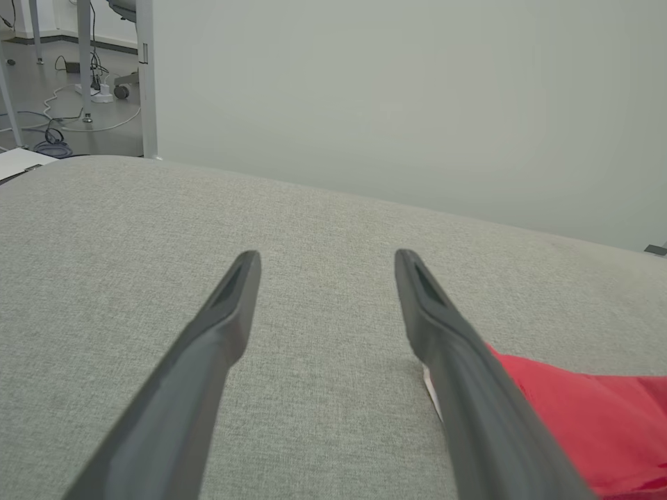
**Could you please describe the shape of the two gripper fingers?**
They are long and narrow, tapering to rounded tips.

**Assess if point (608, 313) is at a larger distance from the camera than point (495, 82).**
No.

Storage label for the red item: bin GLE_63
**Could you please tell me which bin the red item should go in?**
GLE_63

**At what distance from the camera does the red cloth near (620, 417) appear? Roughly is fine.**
About 24 cm.

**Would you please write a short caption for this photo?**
A gripper's two fingers reach over a grey surface, with a red item at the lower right.

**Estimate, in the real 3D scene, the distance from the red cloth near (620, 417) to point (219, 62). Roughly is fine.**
About 69 cm.

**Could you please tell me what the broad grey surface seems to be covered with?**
Woven fabric

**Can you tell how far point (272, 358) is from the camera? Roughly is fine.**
About 23 cm.

